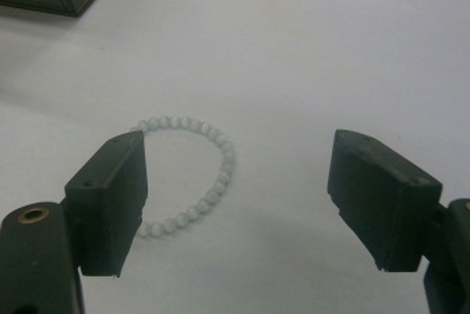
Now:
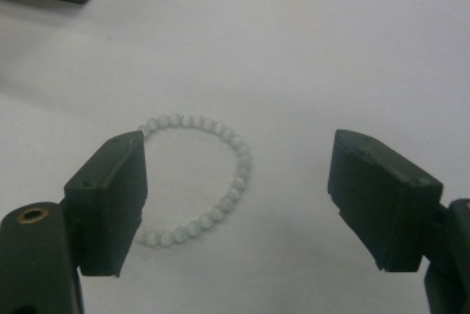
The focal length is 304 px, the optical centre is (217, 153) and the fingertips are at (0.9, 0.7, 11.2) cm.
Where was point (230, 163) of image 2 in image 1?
[216, 160]
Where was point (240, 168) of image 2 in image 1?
[225, 163]
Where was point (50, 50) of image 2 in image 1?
[48, 61]
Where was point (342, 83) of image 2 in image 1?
[323, 85]
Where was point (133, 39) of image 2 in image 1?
[125, 49]
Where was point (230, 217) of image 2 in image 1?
[216, 208]
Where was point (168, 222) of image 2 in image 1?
[158, 214]
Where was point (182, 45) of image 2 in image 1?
[171, 53]
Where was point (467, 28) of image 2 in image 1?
[440, 31]
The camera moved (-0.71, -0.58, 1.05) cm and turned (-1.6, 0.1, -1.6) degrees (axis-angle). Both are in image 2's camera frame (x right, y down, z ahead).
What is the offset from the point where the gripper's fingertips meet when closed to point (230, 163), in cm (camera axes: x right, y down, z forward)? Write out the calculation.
Same point in image 1: (216, 160)
Lens distortion: small
Corrected for the turn = (216, 160) rotated by (1.6, -0.1, 1.6) degrees = (215, 151)
Disparity in x = 215 - 230 = -15 px
Pixels from centre = 215 - 217 = -2 px
Depth = (focal length · move right - pixels from centre · move ahead) / disparity = (304 · (-0.71) - (-2) · 1.05) / (-15) = (-215.84 - (-2.1)) / (-15) = -213.74 / (-15) = 14.2 cm
Right of the camera = (x - centre x) · depth / focal length = (230 - 217) · 14.2 / 304 = 0.6 cm
Down from the camera = (y - centre y) · depth / focal length = (163 - 153) · 14.2 / 304 = 0.5 cm
Offset = (right, down, depth) - fingertips = (0.6, 0.5, 14.2) - (0.9, 0.7, 11.2) = (-0.3, -0.2, 3.0) cm
Is that point where the fingertips would close? no
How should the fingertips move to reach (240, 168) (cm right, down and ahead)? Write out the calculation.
Same point in image 1: (225, 163)
Lens distortion: small
Corrected for the turn = (225, 163) rotated by (1.6, -0.1, 1.6) degrees = (224, 155)
Disparity in x = 224 - 240 = -16 px
Pixels from centre = 224 - 217 = 7 px
Depth = (focal length · move right - pixels from centre · move ahead) / disparity = (304 · (-0.71) - 7 · 1.05) / (-16) = (-215.84 - 7.35) / (-16) = -223.19 / (-16) = 13.9 cm
Right of the camera = (x - centre x) · depth / focal length = (240 - 217) · 13.9 / 304 = 1.1 cm
Down from the camera = (y - centre y) · depth / focal length = (168 - 153) · 13.9 / 304 = 0.7 cm
Offset = (right, down, depth) - fingertips = (1.1, 0.7, 13.9) - (0.9, 0.7, 11.2) = (0.2, 0.0, 2.7) cm
Is that point where the fingertips would close? no
